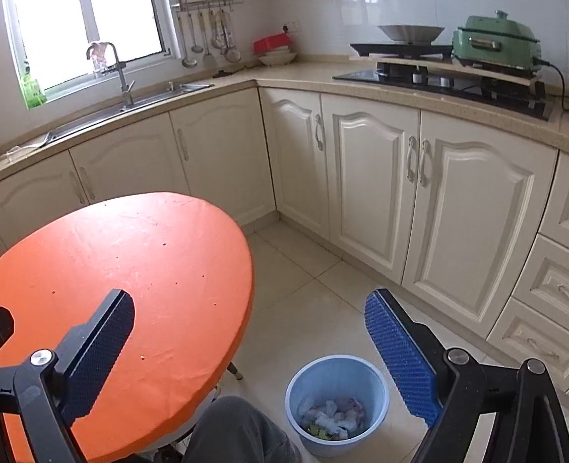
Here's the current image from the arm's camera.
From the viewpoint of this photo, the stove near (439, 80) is 751 millimeters away.
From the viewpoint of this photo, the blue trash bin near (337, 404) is 790 millimeters away.
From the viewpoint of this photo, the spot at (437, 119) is 699 millimeters away.
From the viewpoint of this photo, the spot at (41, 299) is 350 millimeters away.
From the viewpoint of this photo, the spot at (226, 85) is 1176 millimeters away.
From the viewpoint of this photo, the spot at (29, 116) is 1114 millimeters away.
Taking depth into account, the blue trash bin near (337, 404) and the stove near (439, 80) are 971 millimeters apart.
